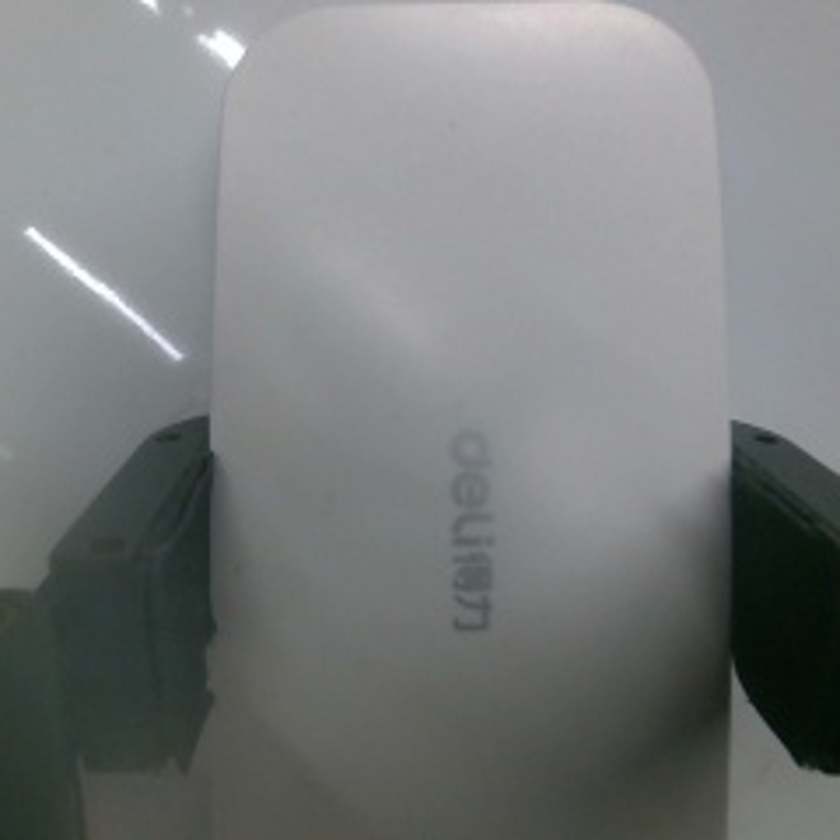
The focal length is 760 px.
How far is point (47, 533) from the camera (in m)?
0.117
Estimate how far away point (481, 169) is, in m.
0.089
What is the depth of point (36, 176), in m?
0.120
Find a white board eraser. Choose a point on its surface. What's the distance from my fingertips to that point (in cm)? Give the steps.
Where the fingertips would meet: at (446, 478), depth ≈ 11.2 cm
White board eraser: at (467, 659), depth ≈ 8.5 cm
Forward = object depth - fingertip depth = 8.5 - 11.2 = -2.7 cm
Right of the fingertips ≈ 0.0 cm
Down from the fingertips ≈ 1.8 cm
Total distance = √(forward² + right² + down²) = √((-2.7)² + 0.0² + 1.8²) = 3.2 cm
